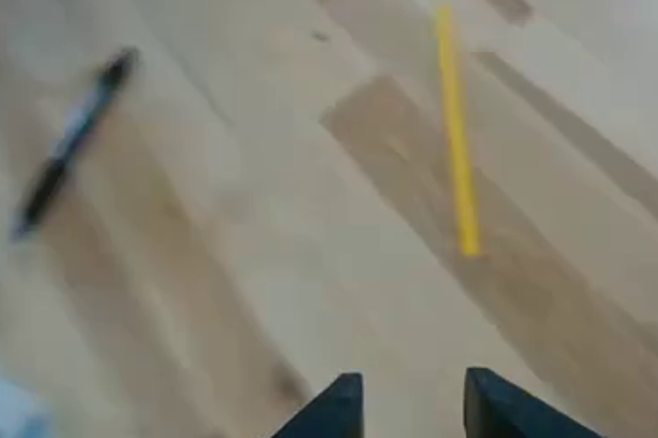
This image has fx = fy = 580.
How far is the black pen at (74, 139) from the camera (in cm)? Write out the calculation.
Physical span ≈ 14.3 cm
Edges: (15, 239), (129, 48)
Span in the image = sqrt((129 - 15)^2 + (239 - 48)^2) = 222 px
Distance = focal length * physical span / span in the image = 580 * 14.3 / 222 = 37.4 cm
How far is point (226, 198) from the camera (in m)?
0.323
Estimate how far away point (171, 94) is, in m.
0.360
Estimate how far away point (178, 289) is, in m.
0.308
